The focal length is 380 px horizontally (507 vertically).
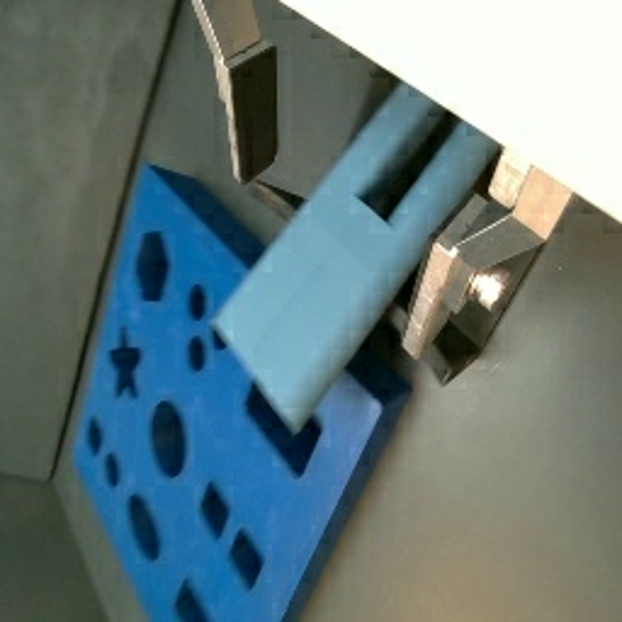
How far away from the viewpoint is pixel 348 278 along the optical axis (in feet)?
0.528

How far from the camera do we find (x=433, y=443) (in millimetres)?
222

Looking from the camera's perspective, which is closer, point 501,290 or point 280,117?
point 501,290

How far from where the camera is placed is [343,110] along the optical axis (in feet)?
0.822

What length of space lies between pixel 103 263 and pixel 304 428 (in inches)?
10.98

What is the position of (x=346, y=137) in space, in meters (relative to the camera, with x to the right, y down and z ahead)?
(0.028, -0.087, 0.250)

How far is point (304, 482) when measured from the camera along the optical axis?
21.3cm

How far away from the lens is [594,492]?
181 mm

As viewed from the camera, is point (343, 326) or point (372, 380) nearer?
point (343, 326)

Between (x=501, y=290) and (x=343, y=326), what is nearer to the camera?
(x=343, y=326)

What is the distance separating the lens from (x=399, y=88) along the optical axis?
0.623 ft

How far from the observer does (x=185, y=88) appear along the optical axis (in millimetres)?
335

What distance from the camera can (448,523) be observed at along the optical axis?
0.716 feet

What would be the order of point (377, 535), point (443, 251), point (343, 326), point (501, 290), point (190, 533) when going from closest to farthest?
point (443, 251), point (343, 326), point (501, 290), point (377, 535), point (190, 533)

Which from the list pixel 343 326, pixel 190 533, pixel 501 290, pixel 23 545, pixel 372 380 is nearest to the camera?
pixel 343 326

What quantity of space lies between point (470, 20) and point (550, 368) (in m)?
0.168

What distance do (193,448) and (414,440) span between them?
0.148 meters

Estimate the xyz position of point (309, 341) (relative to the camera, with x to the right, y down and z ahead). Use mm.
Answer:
(2, 8, 155)

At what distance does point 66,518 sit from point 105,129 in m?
0.356

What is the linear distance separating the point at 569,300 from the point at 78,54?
397 mm

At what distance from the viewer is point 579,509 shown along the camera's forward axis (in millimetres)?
184

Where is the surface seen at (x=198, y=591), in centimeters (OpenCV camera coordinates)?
(-7.4, 14.6, 26.5)

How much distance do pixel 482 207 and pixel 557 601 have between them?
0.174 metres
